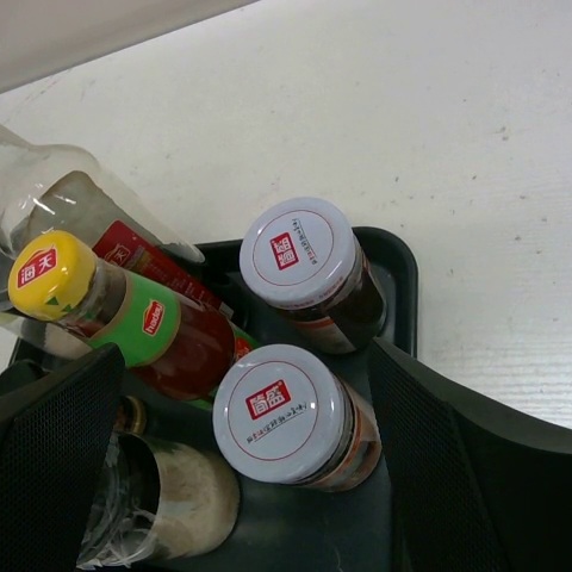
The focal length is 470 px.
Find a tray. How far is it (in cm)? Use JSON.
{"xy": [300, 529], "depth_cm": 27.2}
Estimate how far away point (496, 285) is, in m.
0.285
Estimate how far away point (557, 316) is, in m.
0.264
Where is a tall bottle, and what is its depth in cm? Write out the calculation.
Pixel: (36, 190)
Edges: (8, 255), (70, 146)
Size in the image = sqrt((70 - 8)**2 + (255 - 146)**2) = 125 px
True size ~ 5.9 cm
Depth = focal length * true size / size in the image = 470 * 5.9 / 125 = 22.2 cm
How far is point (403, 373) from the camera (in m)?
0.110
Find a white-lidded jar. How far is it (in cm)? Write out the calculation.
Pixel: (293, 426)
Edges: (289, 484), (308, 353)
Size in the image = sqrt((308 - 289)**2 + (484 - 353)**2) = 132 px
True size ~ 5.7 cm
Depth = focal length * true size / size in the image = 470 * 5.7 / 132 = 20.3 cm
